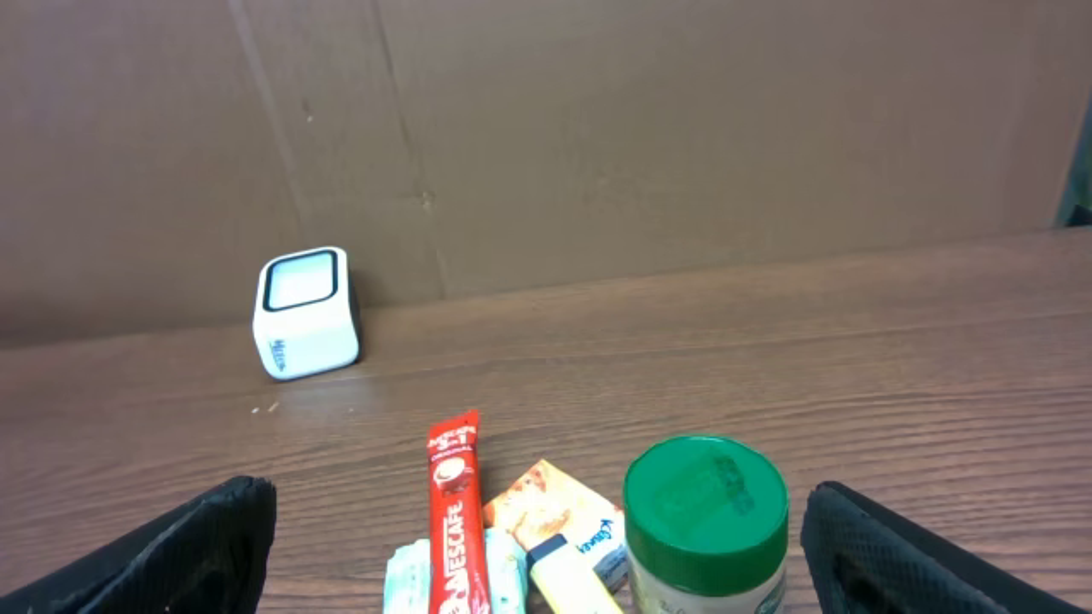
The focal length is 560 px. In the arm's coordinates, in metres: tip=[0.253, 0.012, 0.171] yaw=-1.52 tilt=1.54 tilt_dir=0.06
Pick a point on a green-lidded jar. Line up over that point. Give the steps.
Green-lidded jar: at (703, 488)
Spot straight below the gripper: below the picture
Error right in the picture ≈ 0.050 m
Error up in the picture ≈ 0.096 m
Picture right, in the arm's axes = (cos(yaw), sin(yaw)) = (cos(-1.52), sin(-1.52)) = (0.051, -0.999)
Picture up, in the arm's axes = (-sin(yaw), cos(yaw)) = (0.999, 0.051)
Move = error right * picture right + error up * picture up = 0.050 * (0.051, -0.999) + 0.096 * (0.999, 0.051) = (0.098, -0.045) m
Goal = tip + move = (0.253, 0.012) + (0.098, -0.045) = (0.351, -0.033) m
Length of the move = sqrt(0.098^2 + (-0.045)^2) = 0.108 m
Lined up before moving (within 0.02 m)? 0.108 >= 0.02, so no
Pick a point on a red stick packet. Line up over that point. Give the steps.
Red stick packet: at (461, 577)
Spot straight below the gripper: below the picture
Error right in the picture ≈ -0.059 m
Error up in the picture ≈ 0.100 m
Picture right, in the arm's axes = (cos(yaw), sin(yaw)) = (cos(-1.52), sin(-1.52)) = (0.051, -0.999)
Picture up, in the arm's axes = (-sin(yaw), cos(yaw)) = (0.999, 0.051)
Move = error right * picture right + error up * picture up = -0.059 * (0.051, -0.999) + 0.100 * (0.999, 0.051) = (0.097, 0.064) m
Goal = tip + move = (0.253, 0.012) + (0.097, 0.064) = (0.350, 0.076) m
Length of the move = sqrt(0.097^2 + 0.064^2) = 0.116 m
Lined up before moving (within 0.02 m)? 0.116 >= 0.02, so no
